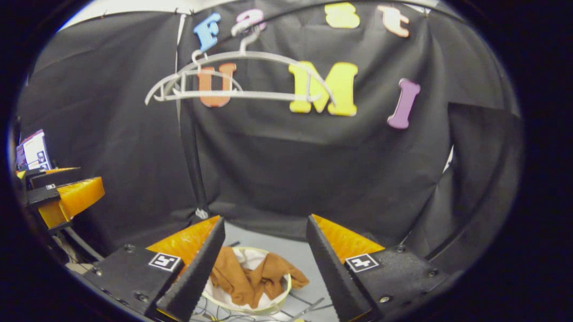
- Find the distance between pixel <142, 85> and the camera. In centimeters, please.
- roughly 68.7 cm
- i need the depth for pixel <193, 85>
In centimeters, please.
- roughly 87.1 cm
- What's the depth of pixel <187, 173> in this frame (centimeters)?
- roughly 107.5 cm
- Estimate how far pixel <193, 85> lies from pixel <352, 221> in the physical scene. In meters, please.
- roughly 1.419 m
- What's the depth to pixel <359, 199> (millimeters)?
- roughly 935 mm
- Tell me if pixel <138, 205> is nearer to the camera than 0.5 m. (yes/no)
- no
